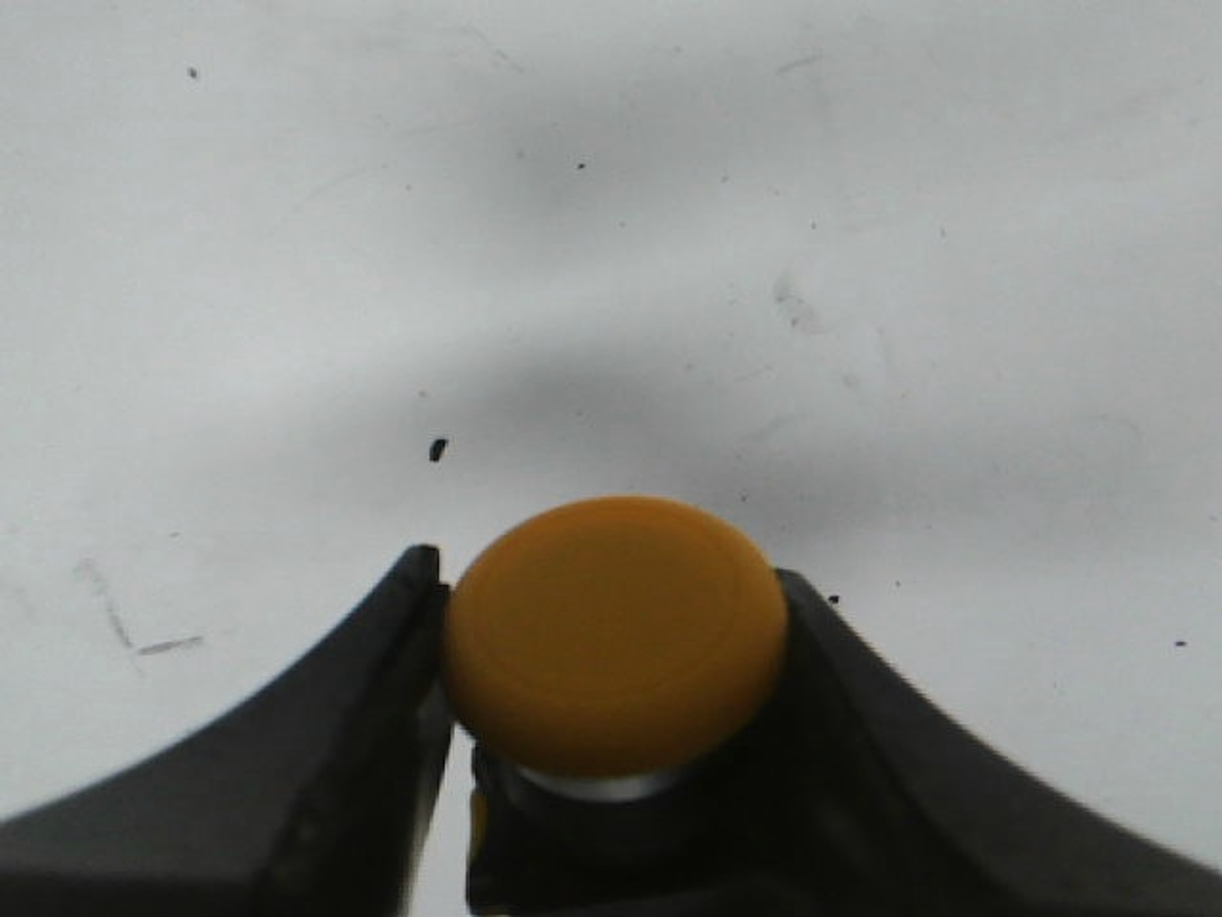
How wide should I open the fingers to get around the button located at <617, 625> in m?
0.04 m
